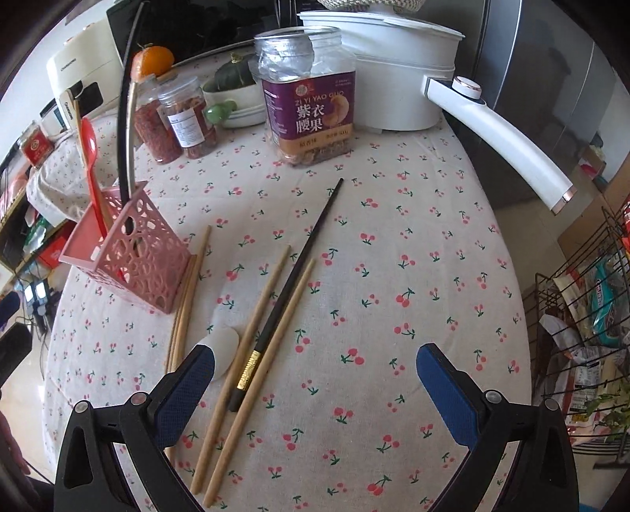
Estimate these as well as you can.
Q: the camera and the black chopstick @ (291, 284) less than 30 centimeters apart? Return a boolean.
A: True
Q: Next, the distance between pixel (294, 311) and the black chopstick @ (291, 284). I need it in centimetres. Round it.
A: ~2 centimeters
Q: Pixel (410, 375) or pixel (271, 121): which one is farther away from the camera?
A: Pixel (271, 121), I'd say.
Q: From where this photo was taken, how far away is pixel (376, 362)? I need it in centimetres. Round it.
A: I'd estimate 17 centimeters.
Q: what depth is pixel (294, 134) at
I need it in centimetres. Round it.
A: 22 centimeters.
